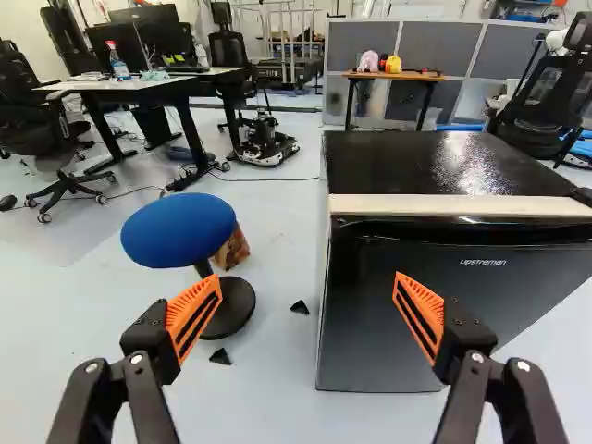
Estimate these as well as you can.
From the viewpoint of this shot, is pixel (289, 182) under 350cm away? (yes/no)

yes

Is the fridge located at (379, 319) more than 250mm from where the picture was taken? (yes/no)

yes

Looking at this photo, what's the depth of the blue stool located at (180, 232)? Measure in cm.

It's 60.4cm away.

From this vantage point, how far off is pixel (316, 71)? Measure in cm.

The camera is 492.6cm from pixel (316, 71).

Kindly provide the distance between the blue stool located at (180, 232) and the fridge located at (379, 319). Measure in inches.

It comes to 21.5in.

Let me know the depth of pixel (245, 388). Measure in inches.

Roughly 31.7in from the viewpoint.

